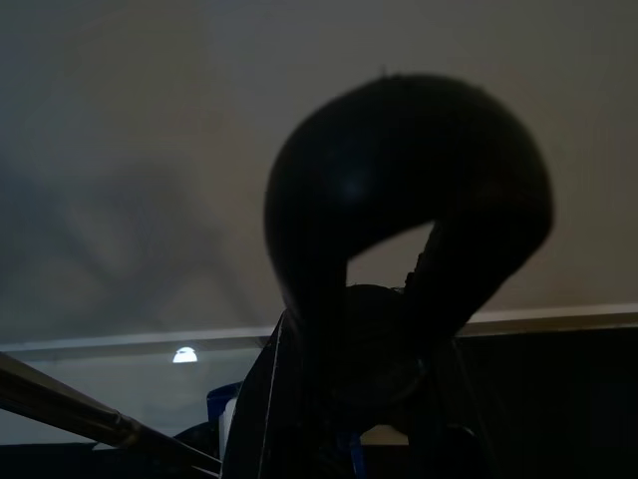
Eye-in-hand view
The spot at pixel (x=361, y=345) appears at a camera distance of 7.4 centimeters.
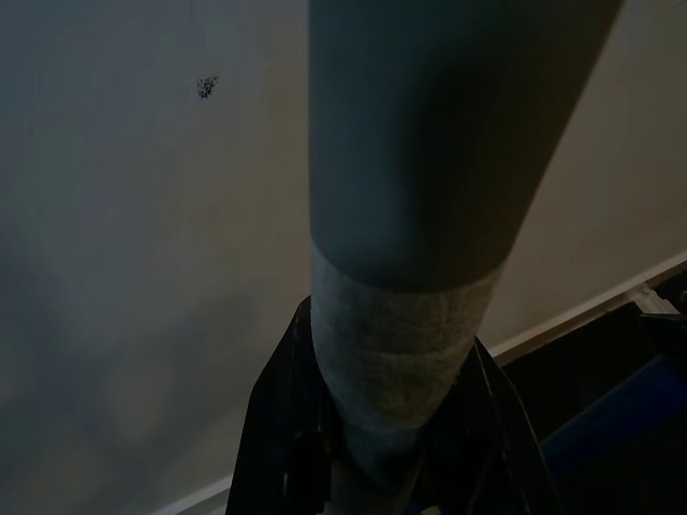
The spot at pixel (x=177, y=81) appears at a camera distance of 21.7 centimeters.
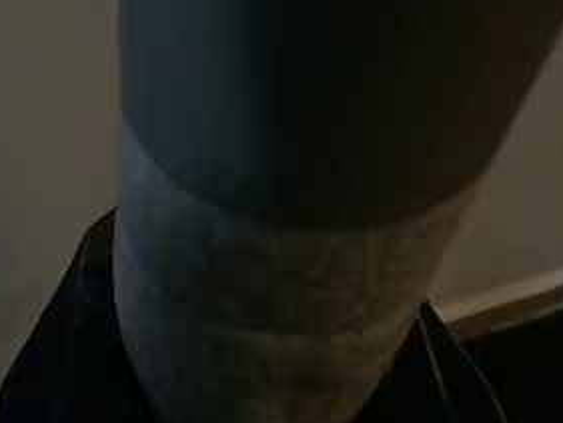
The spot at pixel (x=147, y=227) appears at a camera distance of 5.8 centimeters.
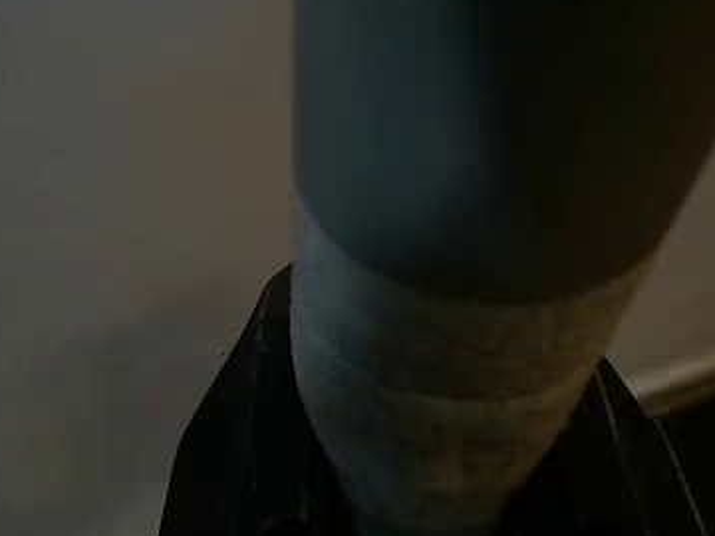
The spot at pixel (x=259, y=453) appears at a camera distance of 6.9 centimeters.
